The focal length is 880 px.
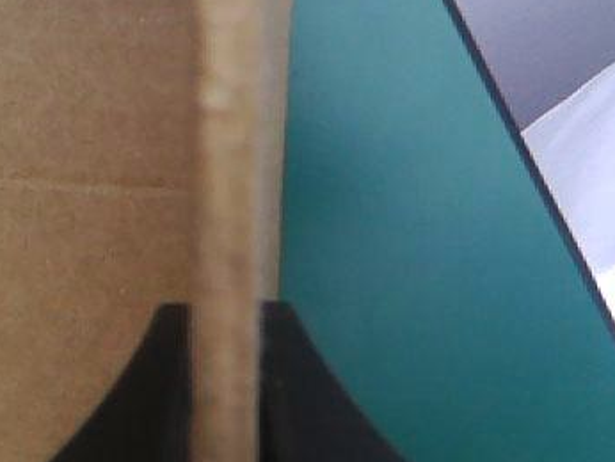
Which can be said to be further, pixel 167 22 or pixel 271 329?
pixel 167 22

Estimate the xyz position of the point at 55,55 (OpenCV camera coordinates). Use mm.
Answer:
(-48, -33, 161)

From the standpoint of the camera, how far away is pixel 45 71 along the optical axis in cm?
16.1

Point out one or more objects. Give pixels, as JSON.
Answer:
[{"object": "tray wall", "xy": [231, 20]}]

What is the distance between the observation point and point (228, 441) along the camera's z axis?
0.306 ft

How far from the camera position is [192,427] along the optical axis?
92mm

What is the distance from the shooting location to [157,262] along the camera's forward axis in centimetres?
17.1

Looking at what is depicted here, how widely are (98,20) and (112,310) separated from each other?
0.057 meters

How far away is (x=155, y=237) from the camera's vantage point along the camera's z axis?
169 millimetres

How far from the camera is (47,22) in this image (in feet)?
0.521

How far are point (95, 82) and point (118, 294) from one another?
0.042m

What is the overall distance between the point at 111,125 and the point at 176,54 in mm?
19

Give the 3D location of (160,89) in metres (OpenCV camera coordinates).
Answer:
(-0.027, -0.026, 0.162)

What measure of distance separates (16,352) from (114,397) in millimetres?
91

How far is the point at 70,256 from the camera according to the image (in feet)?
0.560

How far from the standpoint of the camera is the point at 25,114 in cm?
16.4
